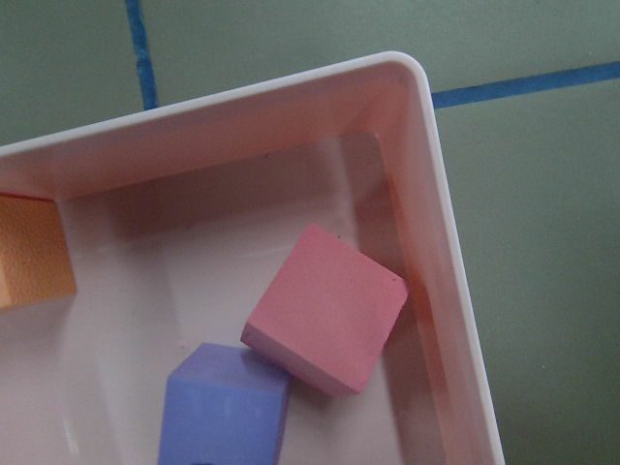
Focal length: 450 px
What's the camera depth reading for pixel (587,398)? (Unit: cm) Digits only.
28.0

the depth at pixel (77,81)? (Unit: cm) Digits only.
29.5

Where along the depth axis is pixel (340,26), counting from the camera? (Unit: cm) Digits only.
28.3

From the viewpoint of this shot, is pixel (495,294) under 20 cm away? Return a boolean.
False

Farther one, pixel (591,19) or pixel (374,318)?
pixel (591,19)

Depth reading at pixel (88,397)? (Unit: cm) Digits only.
29.8

